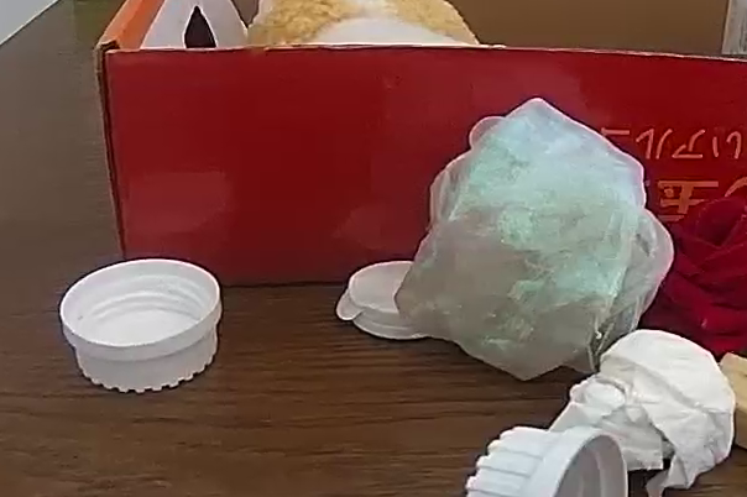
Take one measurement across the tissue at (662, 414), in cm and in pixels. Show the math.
True size ~ 3.4 cm
Endpoints: (599, 368), (723, 458)
Size in pixels = sqrt((723 - 599)**2 + (458 - 368)**2) = 153 px
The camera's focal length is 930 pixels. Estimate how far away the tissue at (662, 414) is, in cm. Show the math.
Depth = focal length * true size / size in pixels = 930 * 3.4 / 153 = 20.7 cm
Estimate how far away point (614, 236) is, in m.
0.205
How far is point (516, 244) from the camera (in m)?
0.204
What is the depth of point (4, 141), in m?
0.348
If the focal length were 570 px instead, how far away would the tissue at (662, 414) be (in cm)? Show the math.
Depth = focal length * true size / size in pixels = 570 * 3.4 / 153 = 12.7 cm
